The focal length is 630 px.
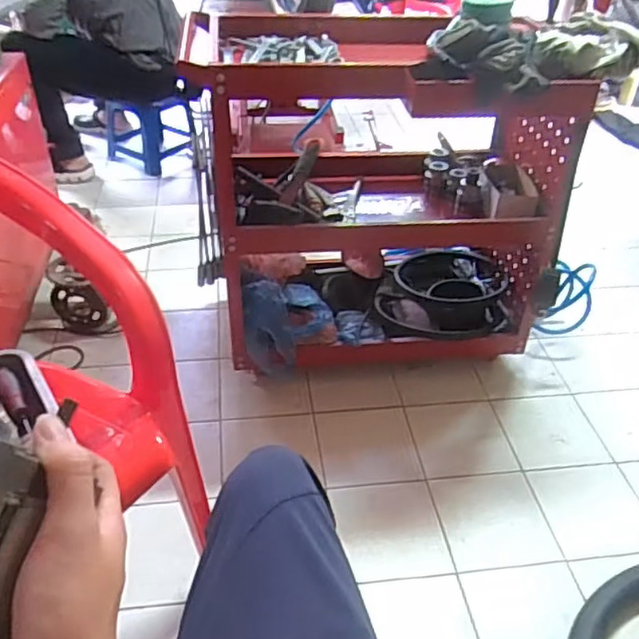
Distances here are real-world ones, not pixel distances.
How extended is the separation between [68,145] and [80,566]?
6.308 ft

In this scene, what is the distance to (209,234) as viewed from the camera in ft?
4.033

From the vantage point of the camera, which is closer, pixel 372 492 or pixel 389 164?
pixel 372 492

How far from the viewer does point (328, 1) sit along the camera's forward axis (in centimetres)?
168.3

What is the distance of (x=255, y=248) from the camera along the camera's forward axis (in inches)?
60.33

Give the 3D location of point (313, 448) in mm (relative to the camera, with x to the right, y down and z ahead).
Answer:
(-13, 259, 1260)

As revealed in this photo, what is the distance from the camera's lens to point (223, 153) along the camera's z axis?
3.600 ft

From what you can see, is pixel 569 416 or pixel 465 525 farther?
pixel 569 416

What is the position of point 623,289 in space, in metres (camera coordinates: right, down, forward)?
(0.789, -0.077, 1.638)

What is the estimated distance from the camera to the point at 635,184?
1966 mm

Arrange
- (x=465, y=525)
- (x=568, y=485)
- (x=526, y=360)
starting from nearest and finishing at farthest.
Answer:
1. (x=465, y=525)
2. (x=568, y=485)
3. (x=526, y=360)

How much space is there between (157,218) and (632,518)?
1.423 metres

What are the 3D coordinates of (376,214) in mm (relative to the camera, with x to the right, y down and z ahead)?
(116, -214, 1291)

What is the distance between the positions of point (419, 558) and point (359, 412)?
0.339 metres

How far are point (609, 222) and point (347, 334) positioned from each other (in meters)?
0.999

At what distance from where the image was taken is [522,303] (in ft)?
4.497

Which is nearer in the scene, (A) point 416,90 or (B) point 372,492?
(A) point 416,90

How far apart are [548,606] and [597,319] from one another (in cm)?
78.7

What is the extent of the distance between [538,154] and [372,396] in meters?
0.605

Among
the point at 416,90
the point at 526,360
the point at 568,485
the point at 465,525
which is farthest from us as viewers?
the point at 526,360

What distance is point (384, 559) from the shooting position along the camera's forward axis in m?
1.083

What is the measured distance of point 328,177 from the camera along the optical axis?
53.36 inches

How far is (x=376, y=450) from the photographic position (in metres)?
1.255
